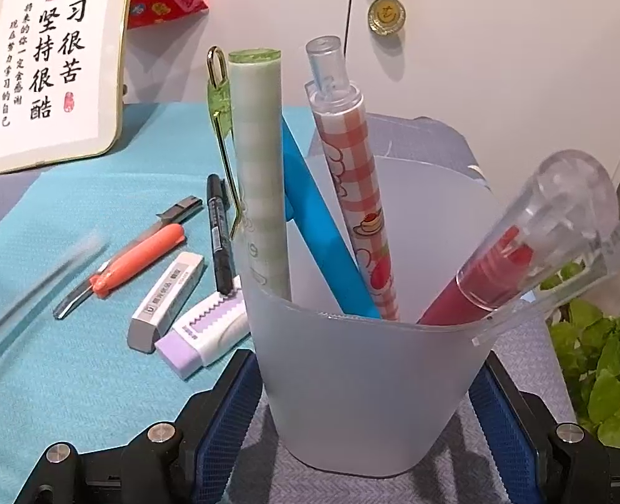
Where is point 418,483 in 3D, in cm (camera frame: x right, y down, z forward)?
(3.8, 8.9, 12.4)

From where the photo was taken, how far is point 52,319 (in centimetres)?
18.0

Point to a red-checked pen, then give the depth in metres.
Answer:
(354, 191), 0.075 metres

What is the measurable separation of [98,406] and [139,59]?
0.64m

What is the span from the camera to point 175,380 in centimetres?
15.9

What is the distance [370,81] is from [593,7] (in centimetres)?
38.5

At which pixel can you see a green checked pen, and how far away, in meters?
[260,179], 0.078 meters

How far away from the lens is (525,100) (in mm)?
506

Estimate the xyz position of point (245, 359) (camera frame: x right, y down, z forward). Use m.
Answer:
(-0.019, 0.031, 0.109)

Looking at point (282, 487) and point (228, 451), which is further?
point (282, 487)

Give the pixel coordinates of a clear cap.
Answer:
[520,247]

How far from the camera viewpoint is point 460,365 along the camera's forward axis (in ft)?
0.26

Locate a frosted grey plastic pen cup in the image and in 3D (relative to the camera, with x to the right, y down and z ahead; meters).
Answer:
[370,379], at (0.013, 0.028, 0.082)

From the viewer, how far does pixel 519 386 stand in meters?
0.15

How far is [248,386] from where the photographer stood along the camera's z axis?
4.12 inches

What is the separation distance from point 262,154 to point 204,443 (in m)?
0.06

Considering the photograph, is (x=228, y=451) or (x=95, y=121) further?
(x=95, y=121)

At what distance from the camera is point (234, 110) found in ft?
0.23

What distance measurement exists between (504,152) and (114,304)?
60.4cm

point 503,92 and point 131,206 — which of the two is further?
point 503,92

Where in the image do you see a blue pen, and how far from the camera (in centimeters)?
(323, 241), 10.4 centimeters

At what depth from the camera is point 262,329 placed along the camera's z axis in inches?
3.57
